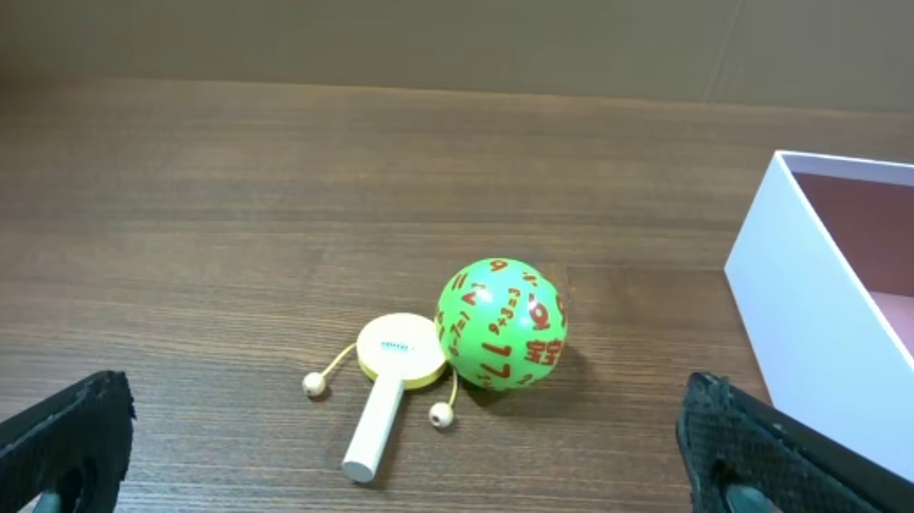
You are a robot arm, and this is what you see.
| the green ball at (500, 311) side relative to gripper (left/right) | Right |
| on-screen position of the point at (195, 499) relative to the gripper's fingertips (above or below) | Below |
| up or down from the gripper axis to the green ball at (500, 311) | Down |
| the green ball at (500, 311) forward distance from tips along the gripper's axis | 14.3 centimetres |
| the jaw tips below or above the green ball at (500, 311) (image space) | Below |
